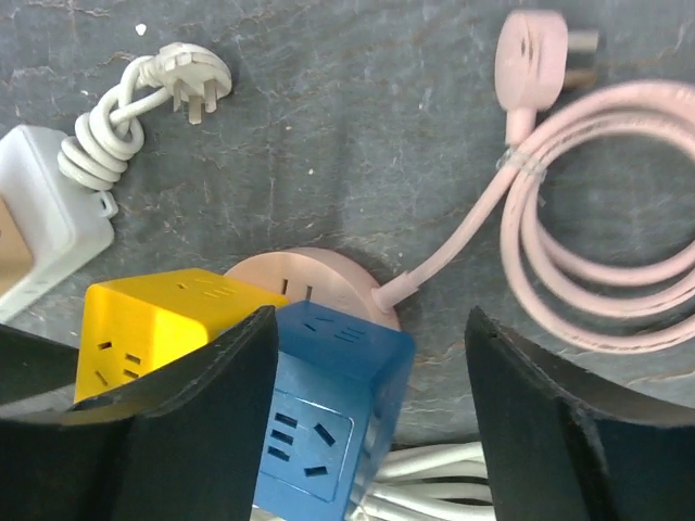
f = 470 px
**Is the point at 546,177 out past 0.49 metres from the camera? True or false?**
False.

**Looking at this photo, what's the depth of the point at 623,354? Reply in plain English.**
The point at 623,354 sits 0.193 metres from the camera.

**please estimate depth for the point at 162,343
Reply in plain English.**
The z-distance from the camera to the point at 162,343 is 0.173 metres.

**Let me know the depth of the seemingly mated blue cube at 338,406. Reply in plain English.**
The seemingly mated blue cube at 338,406 sits 0.148 metres from the camera.

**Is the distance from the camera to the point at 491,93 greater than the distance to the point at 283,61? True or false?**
False.

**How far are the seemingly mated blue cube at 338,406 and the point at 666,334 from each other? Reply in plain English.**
The point at 666,334 lies at a distance from the seemingly mated blue cube at 338,406 of about 0.137 metres.

